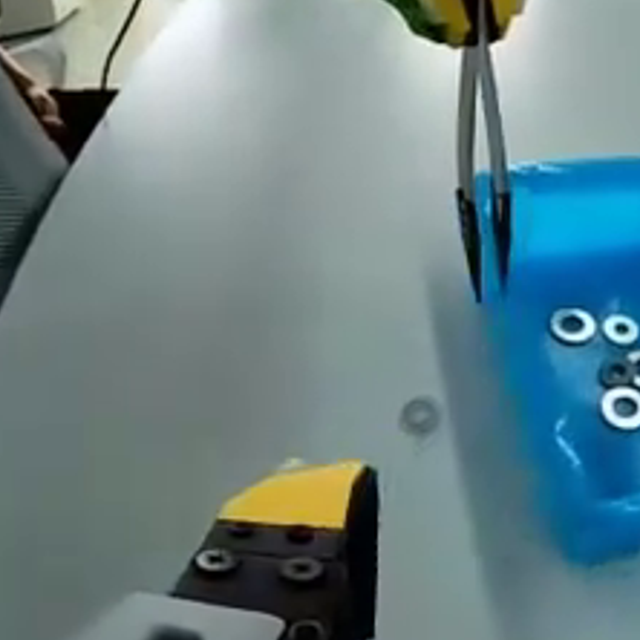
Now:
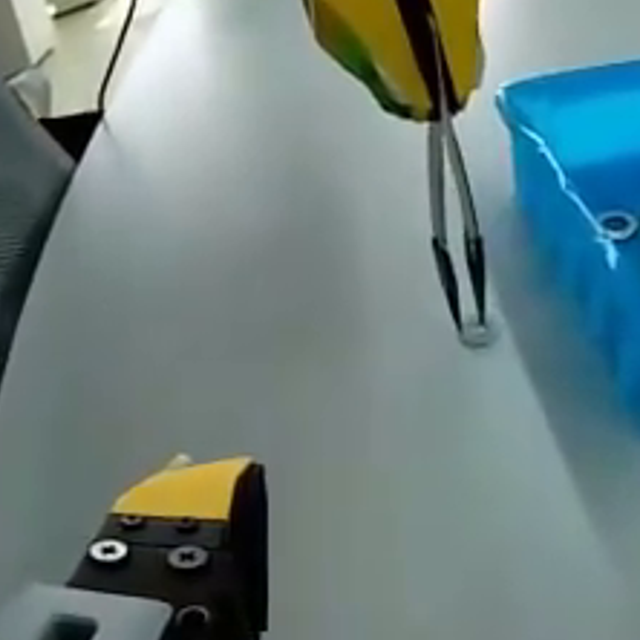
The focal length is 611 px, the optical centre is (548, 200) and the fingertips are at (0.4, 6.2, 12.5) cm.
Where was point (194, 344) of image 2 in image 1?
[158, 372]
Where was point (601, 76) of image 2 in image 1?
[581, 171]
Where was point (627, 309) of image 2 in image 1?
[564, 421]
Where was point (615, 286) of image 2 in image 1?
[558, 394]
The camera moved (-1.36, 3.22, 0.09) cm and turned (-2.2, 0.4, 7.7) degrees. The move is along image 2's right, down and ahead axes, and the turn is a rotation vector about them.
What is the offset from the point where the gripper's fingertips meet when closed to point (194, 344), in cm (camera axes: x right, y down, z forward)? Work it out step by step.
In image 1: (158, 372)
Lens distortion: too large to triangulate
Estimated depth ≈ 21.4 cm
Right of the camera ≈ -14.4 cm
Down from the camera ≈ 5.9 cm
Offset = (right, down, depth) − fingertips = (-14.4, 5.9, 21.4) − (0.4, 6.2, 12.5) = (-14.8, -0.3, 8.9) cm
Between the fingers? no
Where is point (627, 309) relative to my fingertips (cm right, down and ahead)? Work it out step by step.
In image 1: (564, 421)
Lens distortion: too large to triangulate
Estimated depth ≈ 17.7 cm
Right of the camera = (x − centre x) × depth / focal length = (627 − 548) × 17.7 / 611 = 2.3 cm
Down from the camera = (y − centre y) × depth / focal length = (309 − 200) × 17.7 / 611 = 3.2 cm
Offset = (right, down, depth) − fingertips = (2.3, 3.2, 17.7) − (0.4, 6.2, 12.5) = (1.9, -3.0, 5.2) cm
Between the fingers? no
